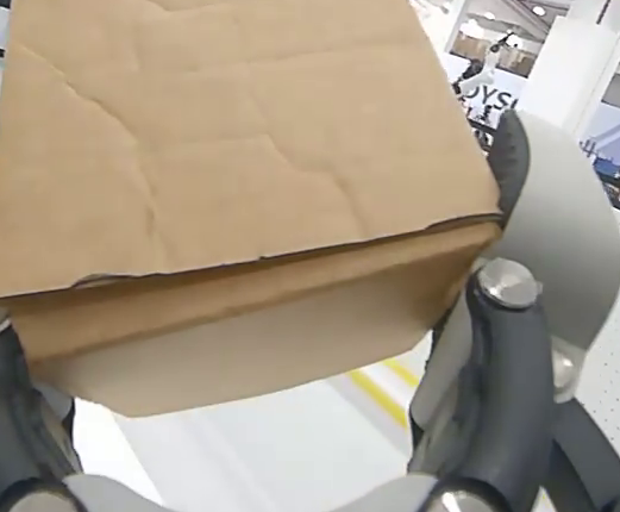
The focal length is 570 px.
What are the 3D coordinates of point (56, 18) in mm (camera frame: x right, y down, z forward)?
(-50, -44, 103)

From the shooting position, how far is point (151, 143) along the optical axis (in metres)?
0.10

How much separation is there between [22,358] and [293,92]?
0.193 feet

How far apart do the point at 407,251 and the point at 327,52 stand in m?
0.04

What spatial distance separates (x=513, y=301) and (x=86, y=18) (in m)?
0.09

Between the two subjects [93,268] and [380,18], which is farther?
[380,18]

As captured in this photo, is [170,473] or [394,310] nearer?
[394,310]

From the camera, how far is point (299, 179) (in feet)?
0.31

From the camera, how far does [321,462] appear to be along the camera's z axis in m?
2.02

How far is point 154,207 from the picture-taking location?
0.09 m

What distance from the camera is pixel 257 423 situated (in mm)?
2039

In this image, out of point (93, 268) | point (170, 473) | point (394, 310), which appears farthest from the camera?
point (170, 473)

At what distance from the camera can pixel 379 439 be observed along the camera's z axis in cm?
226.7

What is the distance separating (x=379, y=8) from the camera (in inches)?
4.28

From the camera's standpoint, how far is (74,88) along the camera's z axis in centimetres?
9.8

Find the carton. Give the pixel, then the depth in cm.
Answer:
(225, 143), 9.6 cm

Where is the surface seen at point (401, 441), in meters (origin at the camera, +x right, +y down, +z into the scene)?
(0.322, 0.670, 2.329)

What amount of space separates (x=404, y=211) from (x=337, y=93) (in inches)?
0.98
